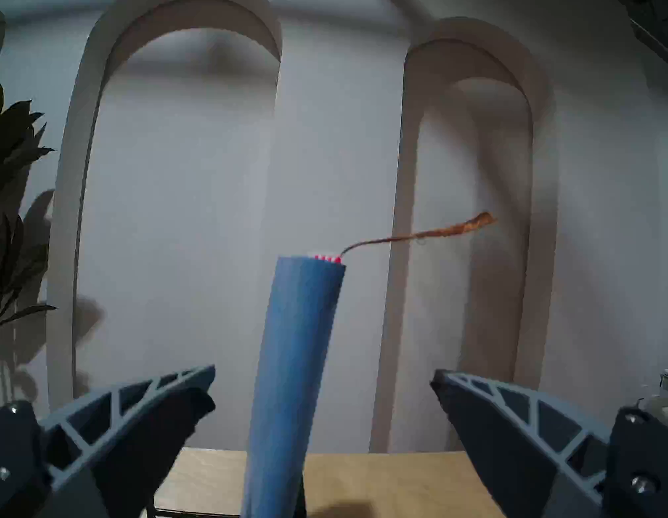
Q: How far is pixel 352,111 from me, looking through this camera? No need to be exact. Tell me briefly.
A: Depth: 4 feet.
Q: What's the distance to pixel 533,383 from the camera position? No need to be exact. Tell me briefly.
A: Close to 5 feet.
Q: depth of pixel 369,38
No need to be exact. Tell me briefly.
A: 4 feet or so.
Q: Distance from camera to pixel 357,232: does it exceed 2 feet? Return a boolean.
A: true
